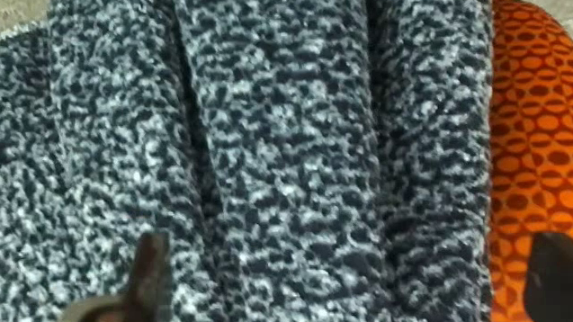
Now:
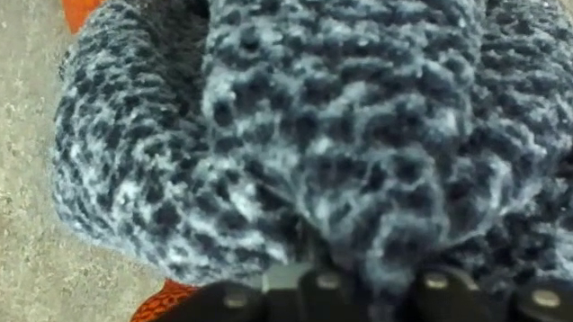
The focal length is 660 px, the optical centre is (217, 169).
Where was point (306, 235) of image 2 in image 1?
moved
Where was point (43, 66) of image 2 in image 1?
out of view
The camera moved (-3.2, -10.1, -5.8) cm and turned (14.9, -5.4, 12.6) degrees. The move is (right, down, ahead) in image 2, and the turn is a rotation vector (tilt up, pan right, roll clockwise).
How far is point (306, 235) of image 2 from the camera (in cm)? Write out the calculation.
Match in image 1: it moved, so can't triangulate
Depth by eye ≈ 14.2 cm
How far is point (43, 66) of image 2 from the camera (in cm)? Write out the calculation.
Match in image 1: out of view, so can't triangulate
Depth by eye ≈ 133.2 cm
